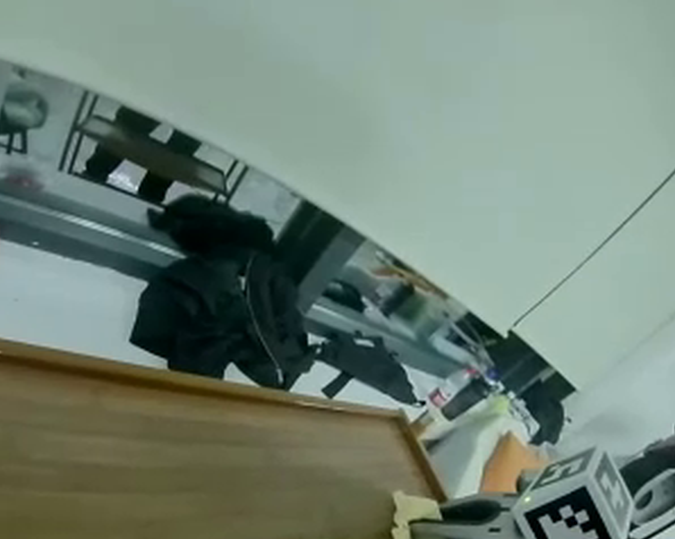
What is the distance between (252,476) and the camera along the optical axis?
0.749 ft

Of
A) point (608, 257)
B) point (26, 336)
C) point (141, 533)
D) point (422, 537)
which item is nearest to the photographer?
point (141, 533)

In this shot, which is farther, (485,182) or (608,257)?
(608,257)

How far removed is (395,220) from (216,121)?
1.409 ft

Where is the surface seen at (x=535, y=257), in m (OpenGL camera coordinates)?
(0.632, 0.067, -1.055)

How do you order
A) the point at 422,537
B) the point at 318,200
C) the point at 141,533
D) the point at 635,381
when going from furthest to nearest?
the point at 635,381, the point at 318,200, the point at 422,537, the point at 141,533

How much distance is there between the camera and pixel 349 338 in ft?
3.490

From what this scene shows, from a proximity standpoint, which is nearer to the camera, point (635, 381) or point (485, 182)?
point (485, 182)

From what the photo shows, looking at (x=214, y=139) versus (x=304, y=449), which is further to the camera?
(x=214, y=139)

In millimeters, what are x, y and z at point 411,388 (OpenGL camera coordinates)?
(254, -390, -1092)

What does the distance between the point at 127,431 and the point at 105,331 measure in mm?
478

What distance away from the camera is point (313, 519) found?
22.9cm

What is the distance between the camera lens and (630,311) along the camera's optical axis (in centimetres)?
160.8

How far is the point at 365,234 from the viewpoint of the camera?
0.807m

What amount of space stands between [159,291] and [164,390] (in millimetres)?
489

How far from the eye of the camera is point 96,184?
965mm

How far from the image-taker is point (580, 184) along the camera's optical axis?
0.931 metres

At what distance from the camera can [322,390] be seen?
86.1cm

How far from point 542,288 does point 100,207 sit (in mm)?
1429

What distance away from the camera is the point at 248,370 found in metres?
0.717

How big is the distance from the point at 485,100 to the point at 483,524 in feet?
2.529

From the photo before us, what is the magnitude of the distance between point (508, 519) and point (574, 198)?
3.330 feet

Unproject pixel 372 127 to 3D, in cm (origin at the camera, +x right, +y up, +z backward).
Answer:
(6.6, 27.2, -67.3)
